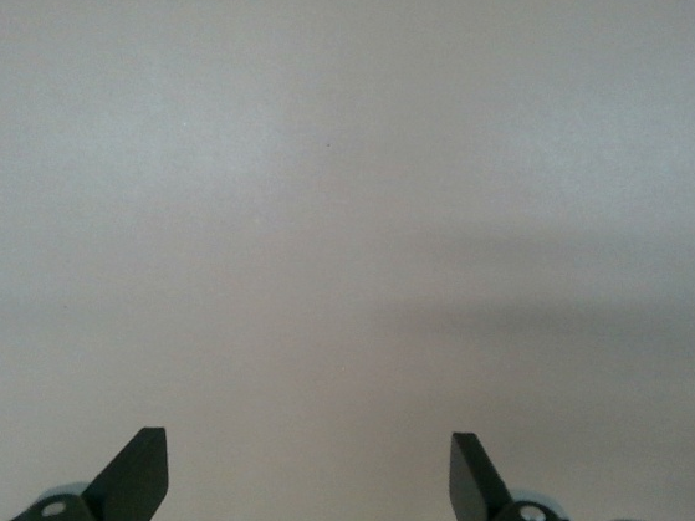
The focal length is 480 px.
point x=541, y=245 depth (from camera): 57.2 cm
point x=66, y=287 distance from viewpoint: 57.8 cm
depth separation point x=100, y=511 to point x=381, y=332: 47.6 cm
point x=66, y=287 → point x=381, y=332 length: 38.7 cm
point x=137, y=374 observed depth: 59.3 cm
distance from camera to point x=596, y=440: 60.5 cm
